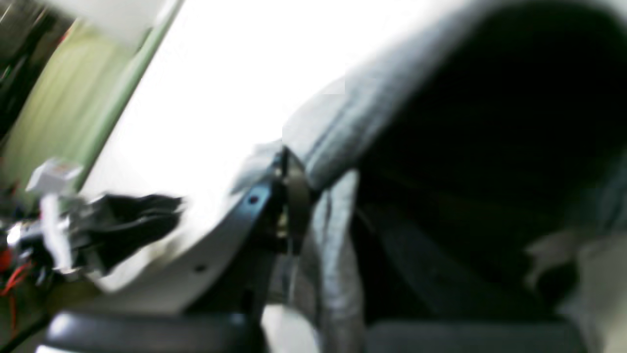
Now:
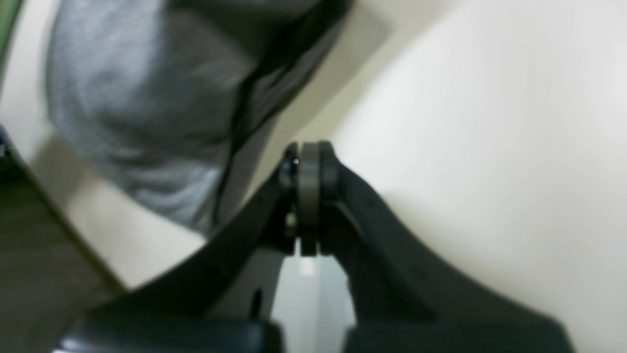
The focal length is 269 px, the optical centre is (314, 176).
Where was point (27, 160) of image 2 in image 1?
[95, 272]
